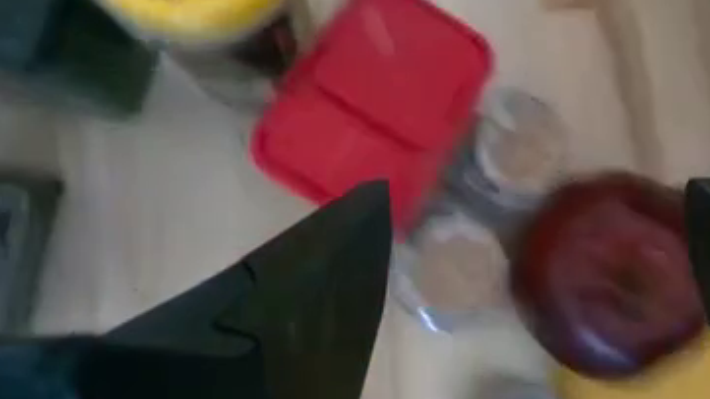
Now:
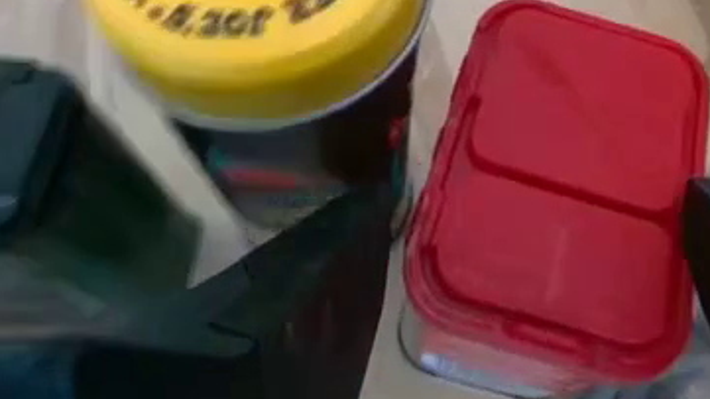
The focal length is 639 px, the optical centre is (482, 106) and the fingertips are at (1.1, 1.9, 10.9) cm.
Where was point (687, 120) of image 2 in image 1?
[460, 90]
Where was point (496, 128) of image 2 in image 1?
[333, 68]
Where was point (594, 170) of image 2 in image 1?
[388, 108]
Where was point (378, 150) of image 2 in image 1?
[270, 49]
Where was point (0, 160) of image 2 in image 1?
[26, 25]
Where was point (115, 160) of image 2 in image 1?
[94, 20]
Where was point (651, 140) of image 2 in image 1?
[431, 98]
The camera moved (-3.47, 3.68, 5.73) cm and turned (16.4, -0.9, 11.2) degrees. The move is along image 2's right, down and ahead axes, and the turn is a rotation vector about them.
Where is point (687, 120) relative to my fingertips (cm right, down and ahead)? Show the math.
In image 1: (460, 90)
Lens distortion: small
With the camera's turn undone = (460, 90) rotated by (-16.4, 0.9, -11.2) degrees = (485, 279)
Disparity in x = 485 − 687 = -202 px
Pixels from centre = 485 − 482 = 3 px
Depth = (focal length × move right − pixels from centre × move ahead) / disparity = (639 × (-3.47) − 3 × 5.73) / (-202) = (-2217.33 − 17.19) / (-202) = -2234.52 / (-202) = 11.1 cm
Right of the camera = (x − centre x) × depth / focal length = (687 − 482) × 11.1 / 639 = 3.6 cm
Down from the camera = (y − centre y) × depth / focal length = (120 − 106) × 11.1 / 639 = 0.2 cm
Offset = (right, down, depth) − fingertips = (3.6, 0.2, 11.1) − (1.1, 1.9, 10.9) = (2.5, -1.7, 0.2) cm
Between the fingers? maybe
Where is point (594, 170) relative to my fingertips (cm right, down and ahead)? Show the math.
In image 1: (388, 108)
Lens distortion: small
With the camera's turn undone = (388, 108) rotated by (-16.4, 0.9, -11.2) degrees = (415, 313)
Disparity in x = 415 − 594 = -179 px
Pixels from centre = 415 − 482 = -67 px
Depth = (focal length × move right − pixels from centre × move ahead) / disparity = (639 × (-3.47) − (-67) × 5.73) / (-179) = (-2217.33 − (-383.91)) / (-179) = -1833.42 / (-179) = 10.2 cm
Right of the camera = (x − centre x) × depth / focal length = (594 − 482) × 10.2 / 639 = 1.8 cm
Down from the camera = (y − centre y) × depth / focal length = (170 − 106) × 10.2 / 639 = 1.0 cm
Offset = (right, down, depth) − fingertips = (1.8, 1.0, 10.2) − (1.1, 1.9, 10.9) = (0.7, -0.9, -0.7) cm
Between the fingers? yes
